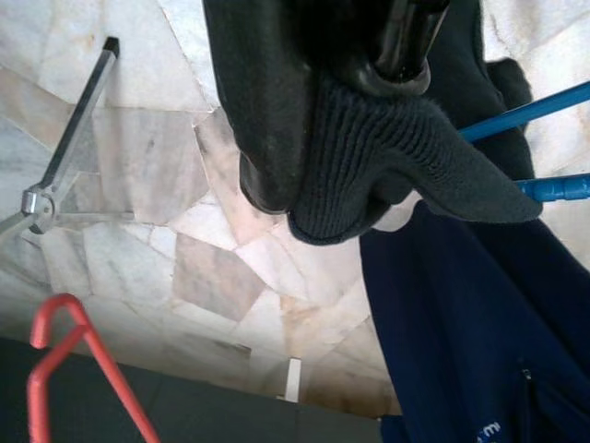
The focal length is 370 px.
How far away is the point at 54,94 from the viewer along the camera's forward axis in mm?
801

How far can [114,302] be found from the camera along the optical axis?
1.136 meters

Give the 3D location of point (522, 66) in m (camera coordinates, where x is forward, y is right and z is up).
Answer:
(0.677, 0.418, 0.293)

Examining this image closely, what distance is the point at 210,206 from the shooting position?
0.920 metres

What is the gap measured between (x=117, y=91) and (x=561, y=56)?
0.867 m

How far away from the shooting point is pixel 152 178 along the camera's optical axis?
0.893m

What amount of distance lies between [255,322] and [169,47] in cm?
77.1

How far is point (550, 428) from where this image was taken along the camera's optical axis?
337mm

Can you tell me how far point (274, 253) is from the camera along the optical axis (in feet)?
3.221

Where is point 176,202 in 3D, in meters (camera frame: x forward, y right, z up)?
(0.924, -0.298, 0.058)

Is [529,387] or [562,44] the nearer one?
[529,387]

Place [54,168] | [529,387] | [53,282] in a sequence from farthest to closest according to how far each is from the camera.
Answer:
1. [53,282]
2. [54,168]
3. [529,387]

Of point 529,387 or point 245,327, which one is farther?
point 245,327

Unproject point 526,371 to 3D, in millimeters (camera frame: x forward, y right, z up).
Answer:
(374, 236, -149)

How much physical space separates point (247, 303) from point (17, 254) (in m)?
0.682

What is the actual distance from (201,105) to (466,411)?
0.706 meters

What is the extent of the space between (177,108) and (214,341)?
74.9cm

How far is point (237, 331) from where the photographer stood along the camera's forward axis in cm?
115.8

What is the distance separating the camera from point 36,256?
105.9 centimetres

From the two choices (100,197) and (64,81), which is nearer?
(64,81)

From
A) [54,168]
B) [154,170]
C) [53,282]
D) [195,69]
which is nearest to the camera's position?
[54,168]

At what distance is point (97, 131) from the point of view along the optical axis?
32.98 inches

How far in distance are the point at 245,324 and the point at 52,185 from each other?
690mm
